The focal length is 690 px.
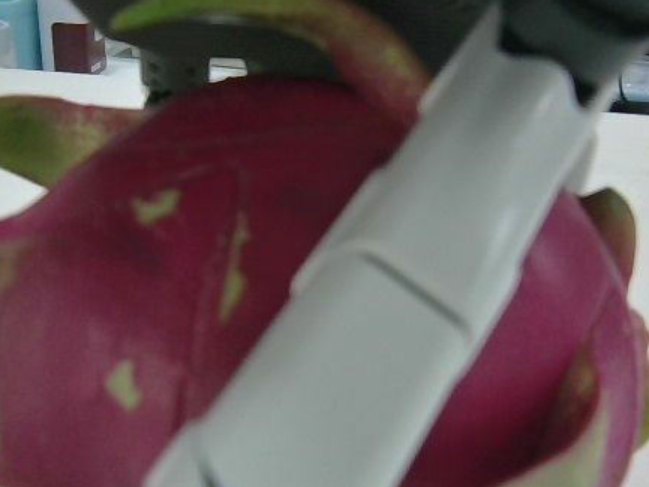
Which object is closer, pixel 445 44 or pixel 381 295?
pixel 381 295

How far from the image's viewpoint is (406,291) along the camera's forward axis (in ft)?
0.20

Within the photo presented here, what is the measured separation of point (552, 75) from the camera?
0.219 ft

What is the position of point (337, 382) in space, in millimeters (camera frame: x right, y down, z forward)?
(1, 12, 59)

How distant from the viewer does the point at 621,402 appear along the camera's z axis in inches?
3.55

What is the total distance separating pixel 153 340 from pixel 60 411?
1.4cm

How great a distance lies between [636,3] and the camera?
64 millimetres

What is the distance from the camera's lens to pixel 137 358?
0.08 metres

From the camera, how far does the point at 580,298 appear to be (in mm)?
90

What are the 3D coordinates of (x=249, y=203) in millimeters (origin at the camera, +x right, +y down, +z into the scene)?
(-9, -5, 82)

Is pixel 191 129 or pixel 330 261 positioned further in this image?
pixel 191 129

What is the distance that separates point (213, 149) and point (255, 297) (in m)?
0.02

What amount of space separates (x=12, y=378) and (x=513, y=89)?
0.07m

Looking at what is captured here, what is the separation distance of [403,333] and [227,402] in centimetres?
1.7

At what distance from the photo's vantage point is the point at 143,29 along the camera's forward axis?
9.1 centimetres

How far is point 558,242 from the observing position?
9.1 centimetres

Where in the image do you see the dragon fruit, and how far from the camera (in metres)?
[116, 375], 0.079 metres
